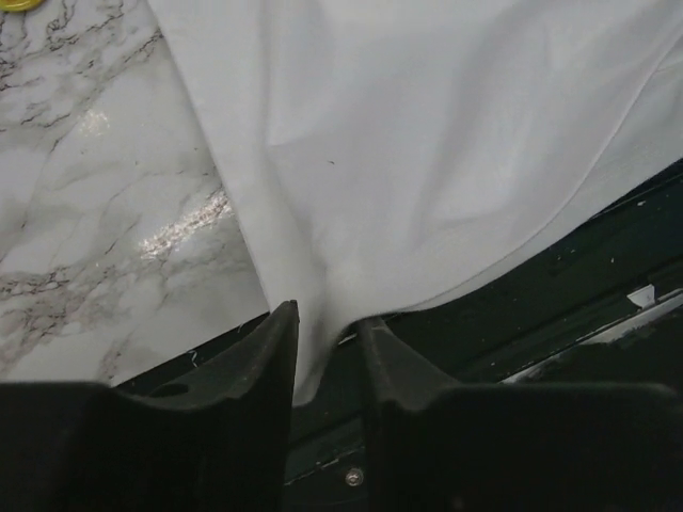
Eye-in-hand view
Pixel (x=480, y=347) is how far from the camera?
Roughly 251 millimetres.
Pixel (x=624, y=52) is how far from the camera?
Roughly 220 millimetres.
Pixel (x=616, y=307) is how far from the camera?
Roughly 248 millimetres.
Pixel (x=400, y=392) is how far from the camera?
Roughly 73 millimetres.
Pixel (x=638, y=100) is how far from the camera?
Roughly 221 millimetres.
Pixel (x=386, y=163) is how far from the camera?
Roughly 220 millimetres.
